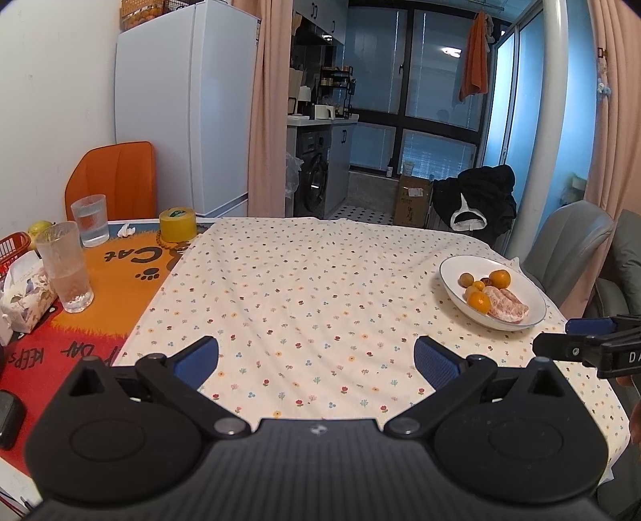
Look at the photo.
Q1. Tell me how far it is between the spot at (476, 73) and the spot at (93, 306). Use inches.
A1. 94.1 in

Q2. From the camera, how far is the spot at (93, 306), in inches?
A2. 14.4 in

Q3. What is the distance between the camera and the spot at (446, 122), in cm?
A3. 242.0 cm

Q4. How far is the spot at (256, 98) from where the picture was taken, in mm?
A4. 1131 mm

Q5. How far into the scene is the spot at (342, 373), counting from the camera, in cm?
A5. 31.9 cm

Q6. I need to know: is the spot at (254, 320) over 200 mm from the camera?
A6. yes

